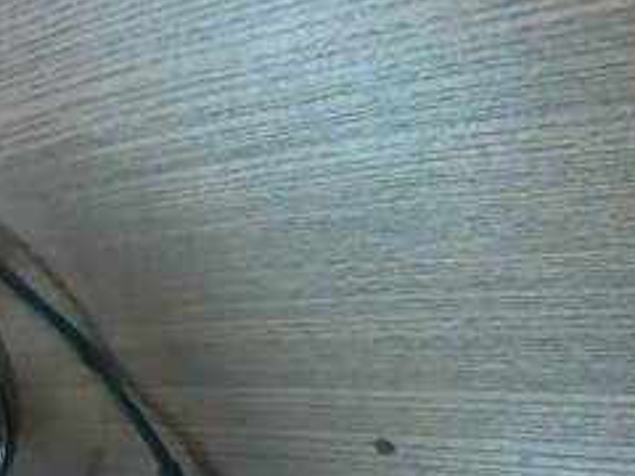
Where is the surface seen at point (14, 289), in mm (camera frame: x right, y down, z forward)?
(-97, 17, 310)

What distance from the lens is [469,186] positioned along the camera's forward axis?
0.640ft

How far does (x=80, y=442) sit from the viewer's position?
313 millimetres

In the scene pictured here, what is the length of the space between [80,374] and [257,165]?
0.112 metres

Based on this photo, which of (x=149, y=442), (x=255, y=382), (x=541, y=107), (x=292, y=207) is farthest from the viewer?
(x=149, y=442)

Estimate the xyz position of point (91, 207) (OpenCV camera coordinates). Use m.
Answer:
(-0.066, -0.009, 0.279)

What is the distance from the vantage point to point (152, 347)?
27.7cm

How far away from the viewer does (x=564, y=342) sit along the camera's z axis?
0.188 meters

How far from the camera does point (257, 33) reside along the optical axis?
22.4 cm

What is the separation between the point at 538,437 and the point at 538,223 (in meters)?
0.052

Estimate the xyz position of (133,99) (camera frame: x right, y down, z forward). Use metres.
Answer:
(-0.050, -0.039, 0.257)

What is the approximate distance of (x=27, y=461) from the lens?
33.6 cm

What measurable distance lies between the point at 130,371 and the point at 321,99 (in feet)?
0.391

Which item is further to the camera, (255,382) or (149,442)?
(149,442)

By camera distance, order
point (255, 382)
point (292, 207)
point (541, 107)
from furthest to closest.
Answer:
point (255, 382)
point (292, 207)
point (541, 107)

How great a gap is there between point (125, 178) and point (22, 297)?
0.226ft

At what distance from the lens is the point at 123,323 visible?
0.930 feet

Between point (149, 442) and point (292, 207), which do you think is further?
point (149, 442)

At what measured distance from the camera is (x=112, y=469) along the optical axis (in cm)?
30.5

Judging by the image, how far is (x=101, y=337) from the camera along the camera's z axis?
0.292m

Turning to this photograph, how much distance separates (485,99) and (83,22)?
0.428 feet

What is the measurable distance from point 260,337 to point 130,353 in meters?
0.056
